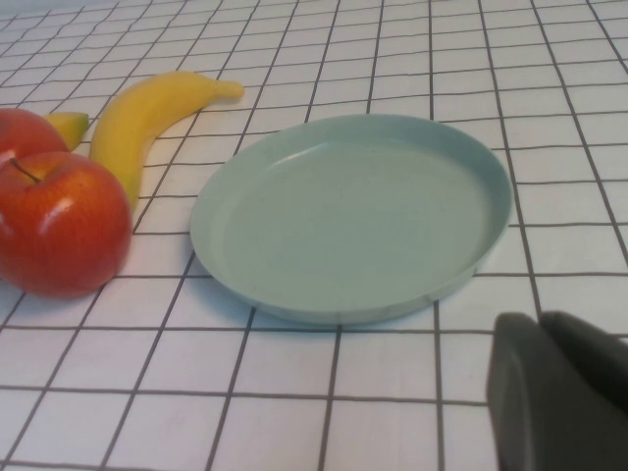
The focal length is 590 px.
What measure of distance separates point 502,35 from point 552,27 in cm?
4.5

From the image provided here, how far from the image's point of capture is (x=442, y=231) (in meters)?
0.347

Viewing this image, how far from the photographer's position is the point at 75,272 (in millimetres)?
319

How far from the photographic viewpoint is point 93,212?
31.8 cm

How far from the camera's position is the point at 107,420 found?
0.925 ft

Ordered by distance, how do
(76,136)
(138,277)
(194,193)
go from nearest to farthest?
(138,277)
(194,193)
(76,136)

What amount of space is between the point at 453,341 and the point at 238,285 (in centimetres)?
12.2

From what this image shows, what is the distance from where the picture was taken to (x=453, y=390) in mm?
268

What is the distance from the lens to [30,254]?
303 mm

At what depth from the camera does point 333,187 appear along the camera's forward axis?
1.297 ft

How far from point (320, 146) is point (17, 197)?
8.15 inches

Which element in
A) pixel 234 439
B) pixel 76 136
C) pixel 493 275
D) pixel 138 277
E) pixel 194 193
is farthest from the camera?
pixel 76 136

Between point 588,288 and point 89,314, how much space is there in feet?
0.879

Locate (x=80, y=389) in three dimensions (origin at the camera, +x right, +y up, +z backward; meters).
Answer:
(-0.115, -0.070, -0.299)

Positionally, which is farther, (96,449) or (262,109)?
(262,109)

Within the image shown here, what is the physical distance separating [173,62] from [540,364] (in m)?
0.583

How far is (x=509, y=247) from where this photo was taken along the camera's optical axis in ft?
1.092

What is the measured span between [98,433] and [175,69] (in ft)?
1.358

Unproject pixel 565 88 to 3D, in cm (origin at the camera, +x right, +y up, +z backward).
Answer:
(19.3, 12.1, -45.7)

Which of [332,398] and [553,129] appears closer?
[332,398]

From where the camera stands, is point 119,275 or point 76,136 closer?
point 119,275

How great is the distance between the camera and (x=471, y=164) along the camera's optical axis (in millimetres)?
384

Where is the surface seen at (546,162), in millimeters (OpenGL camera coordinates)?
(152, 56, -390)
